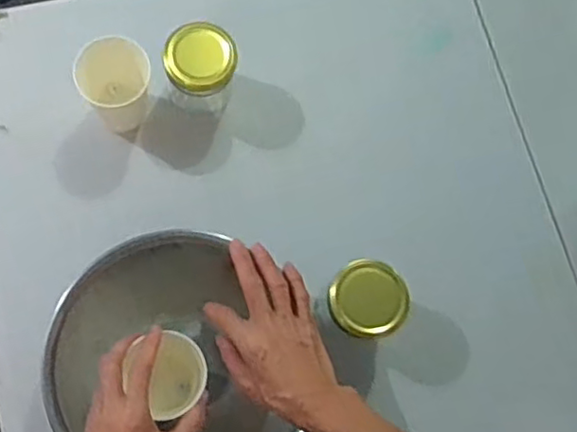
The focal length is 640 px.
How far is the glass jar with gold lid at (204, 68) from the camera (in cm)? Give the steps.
Endpoints: (201, 22), (201, 112)
Physical span ~ 9.2 cm
Span in the image = 112 - 22 = 90 px
Distance = focal length * physical span / span in the image = 640 * 9.2 / 90 = 65.4 cm
